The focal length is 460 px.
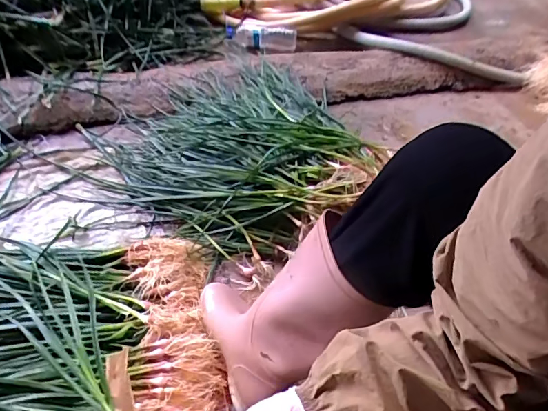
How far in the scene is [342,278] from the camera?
50.7 centimetres

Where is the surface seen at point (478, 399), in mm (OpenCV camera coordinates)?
(162, 154, 361)

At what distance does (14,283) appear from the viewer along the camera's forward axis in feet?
2.454

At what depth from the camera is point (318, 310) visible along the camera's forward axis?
0.547m

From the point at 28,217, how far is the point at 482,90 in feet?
3.843

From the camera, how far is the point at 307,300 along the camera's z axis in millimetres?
553

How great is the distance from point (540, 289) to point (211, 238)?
27.63 inches

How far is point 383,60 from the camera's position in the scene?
122.6 centimetres

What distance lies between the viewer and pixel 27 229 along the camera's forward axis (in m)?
0.911

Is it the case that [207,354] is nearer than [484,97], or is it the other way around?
[207,354]

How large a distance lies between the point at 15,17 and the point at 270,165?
2.441ft

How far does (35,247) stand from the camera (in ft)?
2.702

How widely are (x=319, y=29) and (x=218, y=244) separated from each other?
757 mm

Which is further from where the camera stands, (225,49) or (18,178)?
(225,49)

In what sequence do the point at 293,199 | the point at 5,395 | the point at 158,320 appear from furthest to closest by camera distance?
the point at 293,199, the point at 158,320, the point at 5,395

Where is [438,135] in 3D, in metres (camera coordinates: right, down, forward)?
(0.164, -0.070, 0.455)

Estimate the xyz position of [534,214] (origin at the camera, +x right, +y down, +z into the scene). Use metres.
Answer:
(0.137, 0.005, 0.240)

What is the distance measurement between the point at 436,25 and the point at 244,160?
2.690 ft

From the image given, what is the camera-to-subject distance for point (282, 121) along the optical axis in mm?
990

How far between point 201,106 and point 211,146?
167 millimetres

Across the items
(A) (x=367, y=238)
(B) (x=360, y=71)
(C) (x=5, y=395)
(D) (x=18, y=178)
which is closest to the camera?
(A) (x=367, y=238)

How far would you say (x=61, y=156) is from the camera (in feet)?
3.338

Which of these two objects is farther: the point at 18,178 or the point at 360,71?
the point at 360,71
